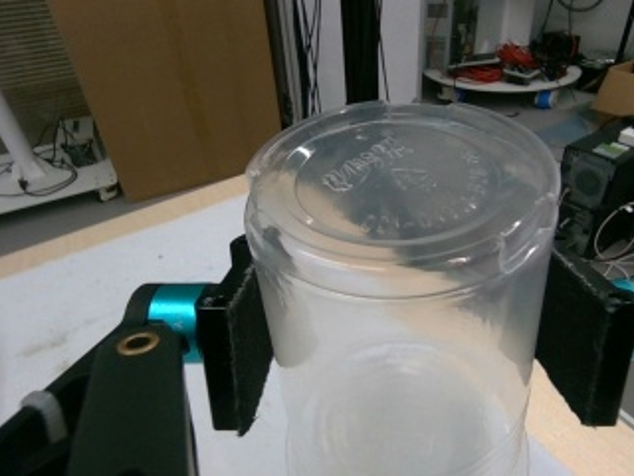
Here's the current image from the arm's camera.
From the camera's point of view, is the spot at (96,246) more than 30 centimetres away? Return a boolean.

true

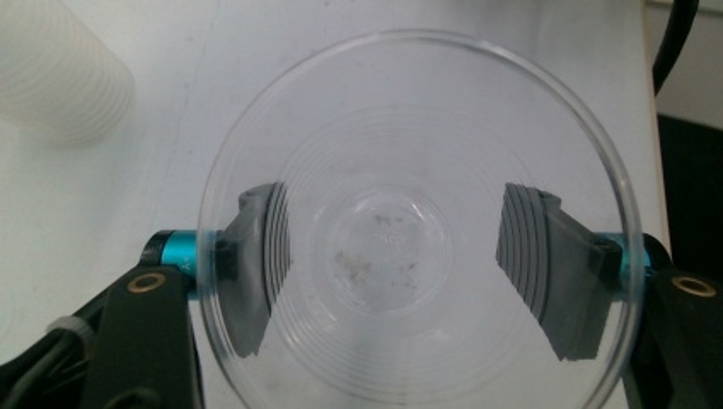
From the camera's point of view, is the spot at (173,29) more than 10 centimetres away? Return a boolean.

true

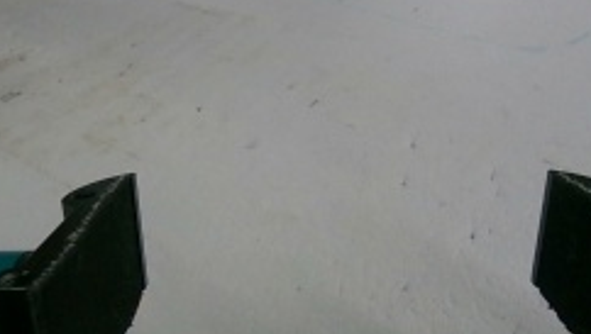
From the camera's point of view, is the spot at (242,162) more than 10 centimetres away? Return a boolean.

true

